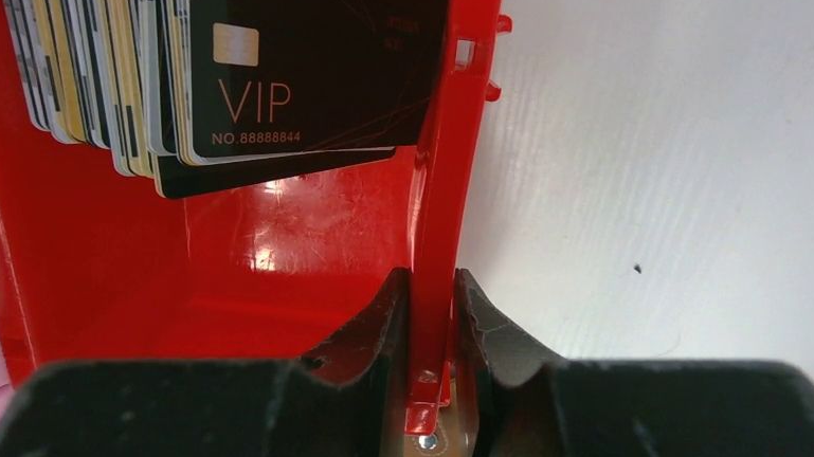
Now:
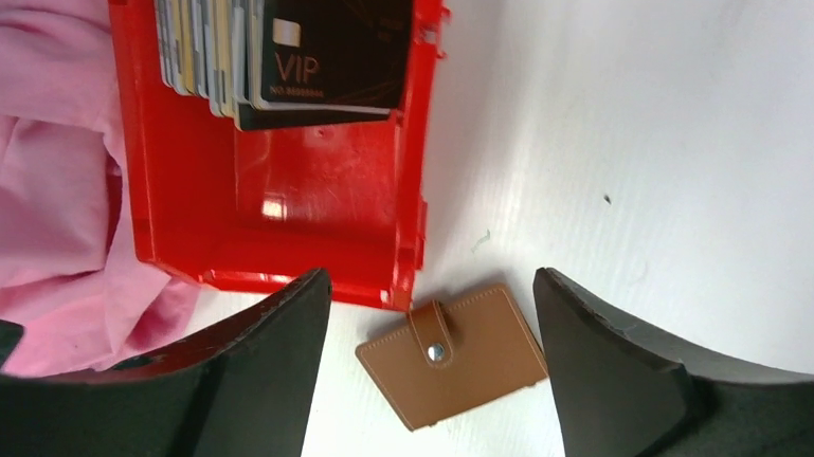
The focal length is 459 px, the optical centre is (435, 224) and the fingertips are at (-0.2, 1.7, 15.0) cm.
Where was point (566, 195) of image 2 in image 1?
[589, 262]
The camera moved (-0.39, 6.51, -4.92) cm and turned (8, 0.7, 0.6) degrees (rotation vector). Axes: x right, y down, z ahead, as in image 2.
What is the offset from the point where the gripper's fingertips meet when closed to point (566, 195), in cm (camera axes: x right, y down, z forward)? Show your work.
Match in image 1: (589, 262)
Lens distortion: small
Without the rotation = (589, 262) rotated by (-8, -0.7, -0.6) degrees = (587, 326)
Disparity in y = 326 - 195 = 131 px
Pixels from centre = 326 - 224 = 102 px
Depth = (focal length * move down - pixels from centre * move ahead) / disparity = (459 * 6.51 - 102 * (-4.92)) / 131 = (2988.09 - (-501.84)) / 131 = 3489.93 / 131 = 26.6 cm
Right of the camera = (x - centre x) * depth / focal length = (566 - 435) * 26.6 / 459 = 7.6 cm
Down from the camera = (y - centre y) * depth / focal length = (195 - 224) * 26.6 / 459 = -1.7 cm
Offset = (right, down, depth) - fingertips = (7.6, -1.7, 26.6) - (-0.2, 1.7, 15.0) = (7.8, -3.4, 11.6) cm
Between the fingers? no
